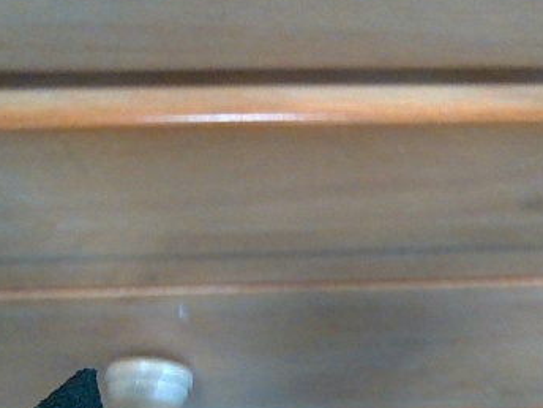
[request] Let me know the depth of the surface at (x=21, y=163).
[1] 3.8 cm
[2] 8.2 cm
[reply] 2
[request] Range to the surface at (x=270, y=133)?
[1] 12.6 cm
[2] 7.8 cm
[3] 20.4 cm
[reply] 2
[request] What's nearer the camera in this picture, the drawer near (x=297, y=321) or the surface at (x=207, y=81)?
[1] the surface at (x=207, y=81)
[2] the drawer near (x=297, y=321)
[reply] 1
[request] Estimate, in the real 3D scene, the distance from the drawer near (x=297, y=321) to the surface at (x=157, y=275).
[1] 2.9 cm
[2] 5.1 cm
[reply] 1
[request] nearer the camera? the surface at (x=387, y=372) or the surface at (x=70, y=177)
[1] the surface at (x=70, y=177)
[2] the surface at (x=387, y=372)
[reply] 1
